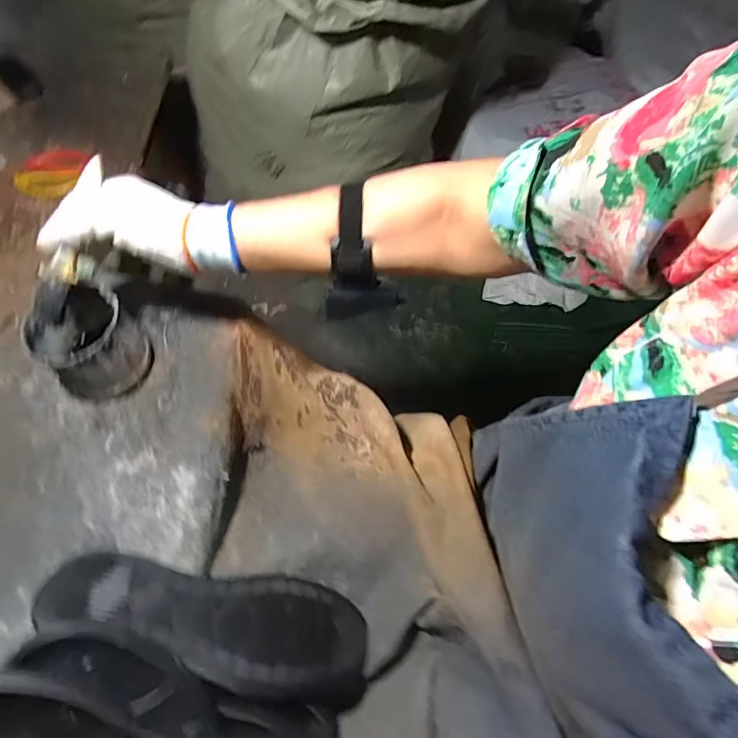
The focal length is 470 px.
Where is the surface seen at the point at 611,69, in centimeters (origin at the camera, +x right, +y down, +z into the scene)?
(63.9, -78.8, 122.8)

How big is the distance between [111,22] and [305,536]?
132.0cm

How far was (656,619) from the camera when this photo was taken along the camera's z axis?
0.635 ft

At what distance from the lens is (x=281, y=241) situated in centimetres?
41.3

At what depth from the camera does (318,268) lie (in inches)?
16.76

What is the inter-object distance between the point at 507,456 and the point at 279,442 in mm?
299

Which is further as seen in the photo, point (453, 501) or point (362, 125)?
point (362, 125)

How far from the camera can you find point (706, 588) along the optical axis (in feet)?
0.704

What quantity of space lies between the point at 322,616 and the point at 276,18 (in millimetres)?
768

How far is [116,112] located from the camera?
2.916ft

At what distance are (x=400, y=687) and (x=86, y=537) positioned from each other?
321mm

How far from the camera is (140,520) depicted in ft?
1.455

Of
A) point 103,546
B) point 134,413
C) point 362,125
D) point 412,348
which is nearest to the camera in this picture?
point 103,546

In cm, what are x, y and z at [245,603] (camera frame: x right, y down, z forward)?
(-10.7, 20.3, 40.5)

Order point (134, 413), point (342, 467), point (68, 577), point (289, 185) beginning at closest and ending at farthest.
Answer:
point (68, 577) → point (134, 413) → point (342, 467) → point (289, 185)

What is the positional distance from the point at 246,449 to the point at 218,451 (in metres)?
0.061

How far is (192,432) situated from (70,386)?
15.1 cm

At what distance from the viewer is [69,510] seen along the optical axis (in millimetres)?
448

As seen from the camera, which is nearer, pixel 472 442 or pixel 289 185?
pixel 472 442

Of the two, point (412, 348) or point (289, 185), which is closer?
point (289, 185)

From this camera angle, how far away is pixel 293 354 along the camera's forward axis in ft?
2.093

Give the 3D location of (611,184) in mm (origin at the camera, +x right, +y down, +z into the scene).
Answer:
(130, -99, 251)

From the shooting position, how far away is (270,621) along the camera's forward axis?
40.0 centimetres
